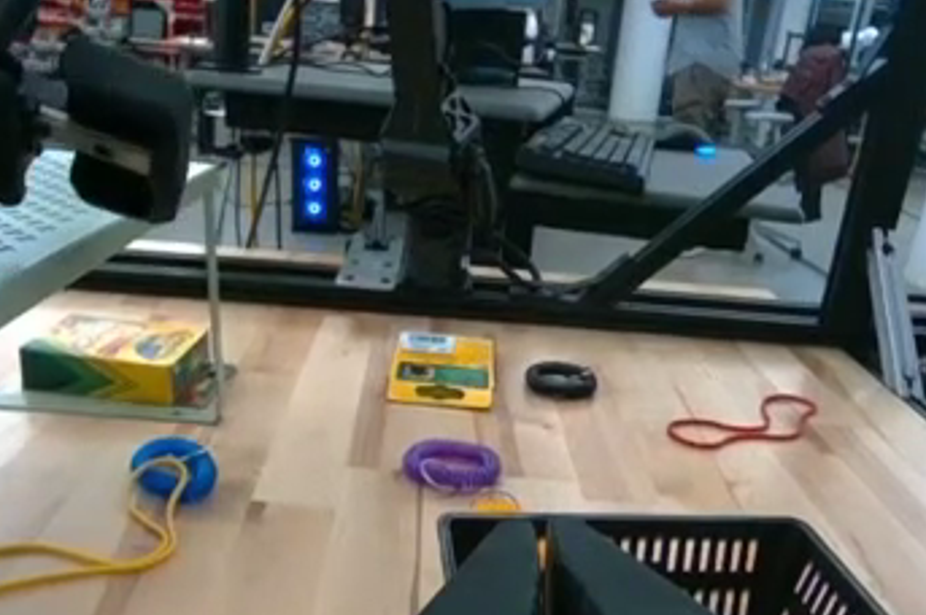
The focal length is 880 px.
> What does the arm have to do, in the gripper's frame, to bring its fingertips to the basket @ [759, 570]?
11.5 cm to the right; 14.0 cm down; 22.9 cm forward
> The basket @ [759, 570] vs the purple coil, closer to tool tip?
The basket
